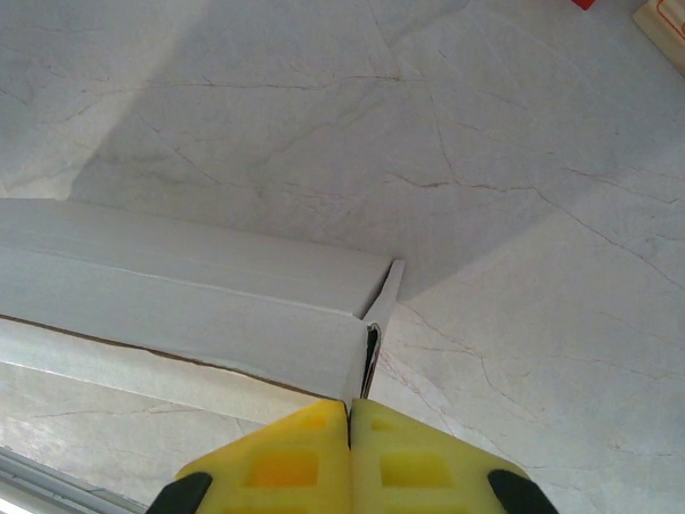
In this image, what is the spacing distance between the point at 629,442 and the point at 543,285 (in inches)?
3.51

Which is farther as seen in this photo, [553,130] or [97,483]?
[97,483]

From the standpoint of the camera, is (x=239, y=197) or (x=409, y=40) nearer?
(x=409, y=40)

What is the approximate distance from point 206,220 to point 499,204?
0.500 ft

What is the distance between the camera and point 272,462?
7.2cm

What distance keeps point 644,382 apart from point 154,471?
275 millimetres

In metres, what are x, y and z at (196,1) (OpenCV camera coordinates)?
(-0.075, -0.132, 0.228)

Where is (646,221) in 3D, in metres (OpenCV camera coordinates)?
(0.140, -0.016, 0.204)

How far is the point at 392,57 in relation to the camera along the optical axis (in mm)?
215

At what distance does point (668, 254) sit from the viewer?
0.204 metres

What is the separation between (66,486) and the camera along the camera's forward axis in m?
0.285

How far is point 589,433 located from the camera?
22.1 centimetres

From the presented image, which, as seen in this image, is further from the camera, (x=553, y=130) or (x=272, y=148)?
(x=272, y=148)

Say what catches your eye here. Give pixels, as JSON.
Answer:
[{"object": "box", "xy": [177, 282]}]

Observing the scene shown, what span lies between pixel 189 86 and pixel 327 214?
100mm

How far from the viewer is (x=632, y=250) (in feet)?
0.678

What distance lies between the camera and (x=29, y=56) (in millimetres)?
249

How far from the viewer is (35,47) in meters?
0.248
